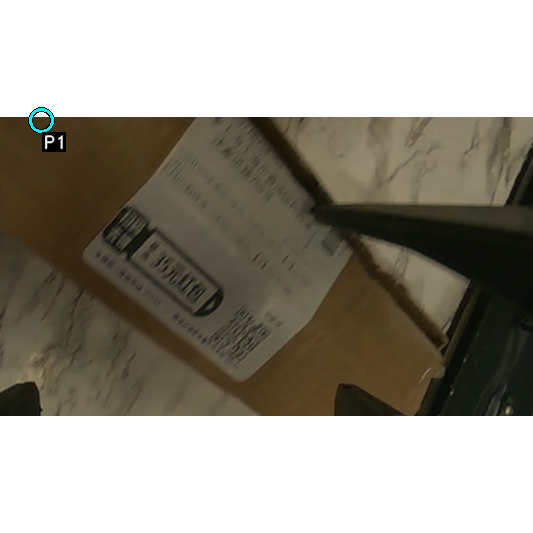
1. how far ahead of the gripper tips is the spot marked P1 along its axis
about 44 mm
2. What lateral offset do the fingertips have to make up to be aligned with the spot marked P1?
left: 35 mm
